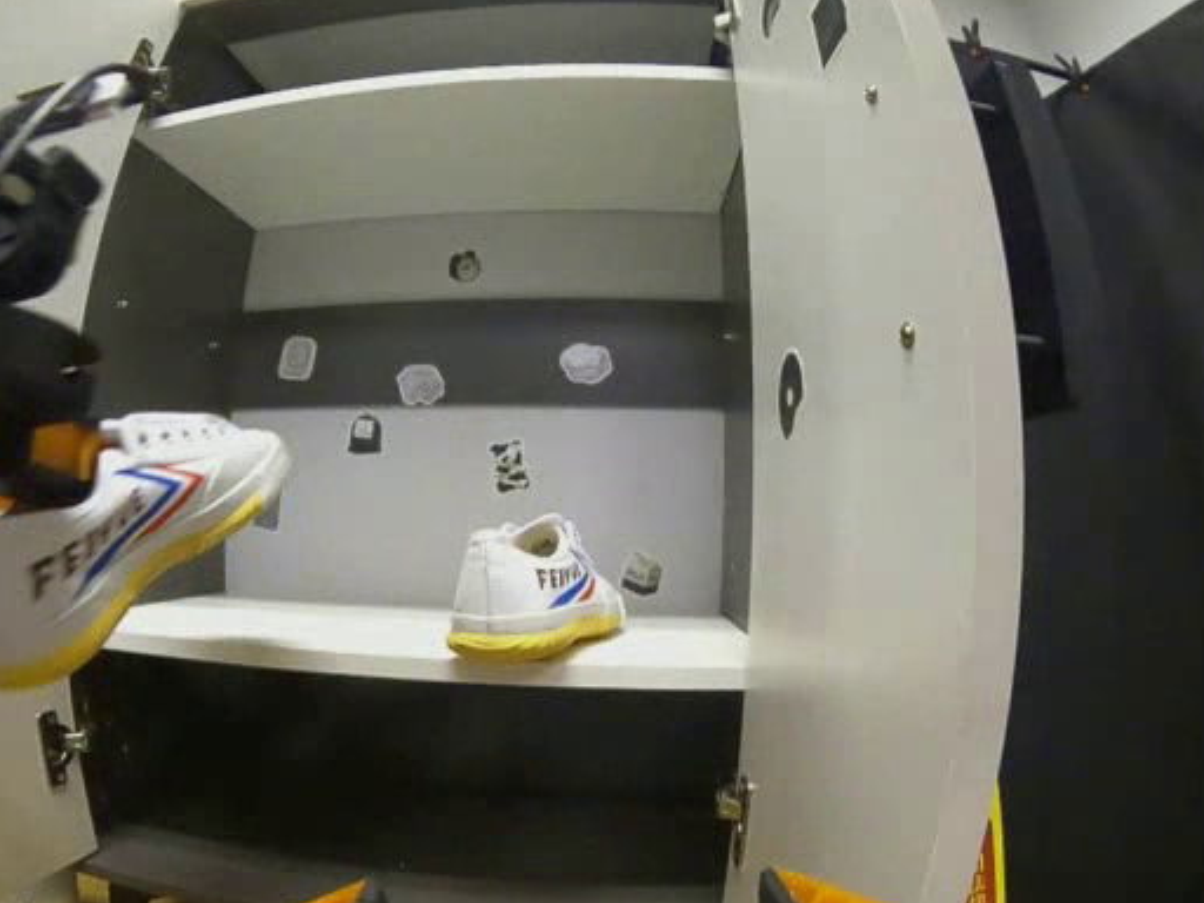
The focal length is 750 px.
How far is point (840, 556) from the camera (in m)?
0.27
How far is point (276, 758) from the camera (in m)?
0.69
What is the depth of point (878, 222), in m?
0.21
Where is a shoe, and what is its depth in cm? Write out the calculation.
Location: (534, 600)
Edge pixels: (454, 608), (598, 574)
Span in the image = sqrt((598 - 454)^2 + (608 - 574)^2) = 148 px
Physical span ≈ 8.5 cm
Distance from the camera = focal length * physical span / span in the image = 750 * 8.5 / 148 = 43.1 cm
